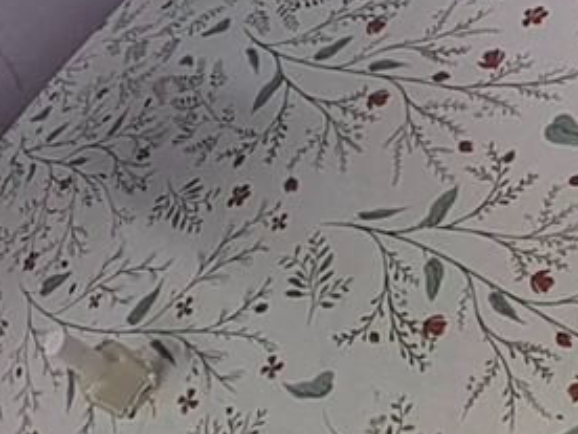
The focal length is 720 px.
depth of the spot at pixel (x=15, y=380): 47.3 centimeters.
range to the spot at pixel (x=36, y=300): 51.2 centimeters.
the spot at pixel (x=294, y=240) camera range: 39.9 centimeters.
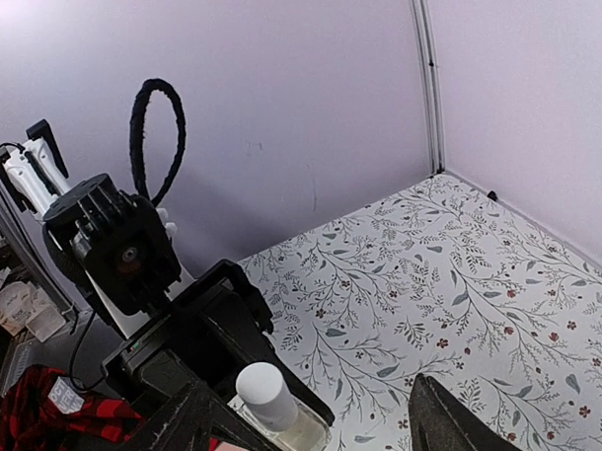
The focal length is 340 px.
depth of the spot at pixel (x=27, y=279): 74.2 centimeters.
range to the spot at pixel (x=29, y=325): 61.3 centimeters.
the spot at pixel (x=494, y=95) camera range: 57.3 centimeters.
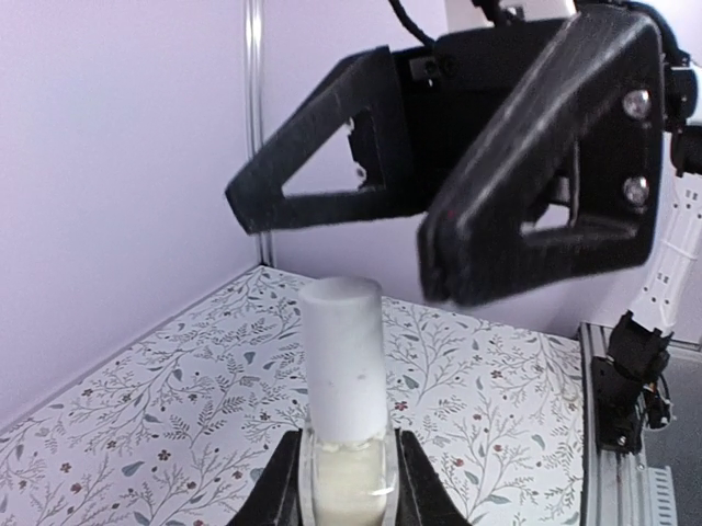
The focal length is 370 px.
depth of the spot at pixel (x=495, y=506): 32.0 centimeters.
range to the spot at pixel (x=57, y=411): 40.8 centimeters.
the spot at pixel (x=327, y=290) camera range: 6.5 centimeters.
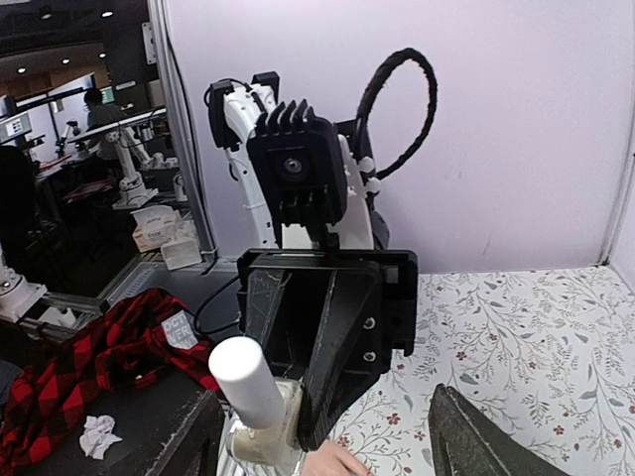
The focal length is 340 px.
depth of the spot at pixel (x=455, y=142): 62.3 centimeters.
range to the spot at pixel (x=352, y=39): 55.3 centimeters.
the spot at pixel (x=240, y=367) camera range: 8.4 centimeters.
